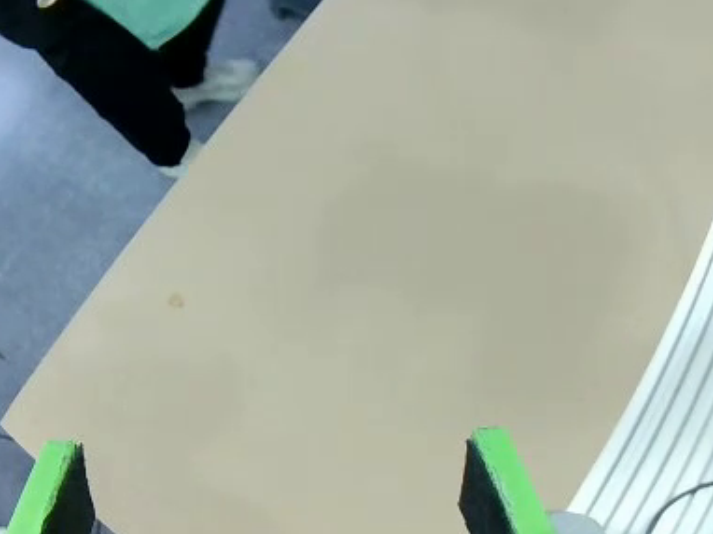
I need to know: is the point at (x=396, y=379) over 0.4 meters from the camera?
Yes.

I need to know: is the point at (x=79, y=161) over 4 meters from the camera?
No.

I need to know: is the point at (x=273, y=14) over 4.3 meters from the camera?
No.

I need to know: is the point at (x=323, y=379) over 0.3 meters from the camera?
Yes.

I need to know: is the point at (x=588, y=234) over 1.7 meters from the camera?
No.

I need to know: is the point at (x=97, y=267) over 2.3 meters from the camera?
No.

